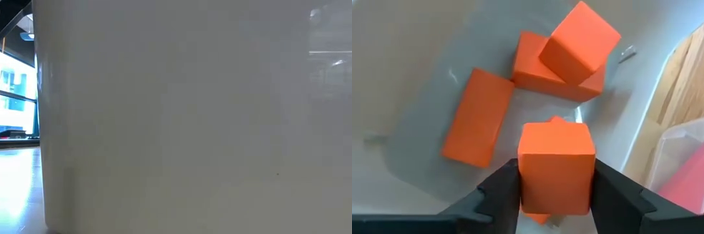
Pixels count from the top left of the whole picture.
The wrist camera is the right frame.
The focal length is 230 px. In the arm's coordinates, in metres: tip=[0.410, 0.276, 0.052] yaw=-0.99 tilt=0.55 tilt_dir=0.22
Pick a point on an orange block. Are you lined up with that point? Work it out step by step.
Orange block: at (556, 174)
Spot straight below the gripper: (555, 170)
Offset right in the image ~ -0.006 m
Offset up in the image ~ -0.001 m
Image right, in the arm's axes = (cos(yaw), sin(yaw)) = (cos(-0.99), sin(-0.99)) = (0.549, -0.836)
Image up, in the arm's axes = (-sin(yaw), cos(yaw)) = (0.836, 0.549)
Move = offset right * image right + offset up * image up = -0.006 * (0.549, -0.836) + (-0.001) * (0.836, 0.549) = (-0.004, 0.004) m
Goal = tip + move = (0.410, 0.276) + (-0.004, 0.004) = (0.406, 0.280) m
Length of the move = sqrt((-0.004)**2 + 0.004**2) = 0.006 m
Lined up (within 0.02 m)? 0.006 < 0.02, so yes
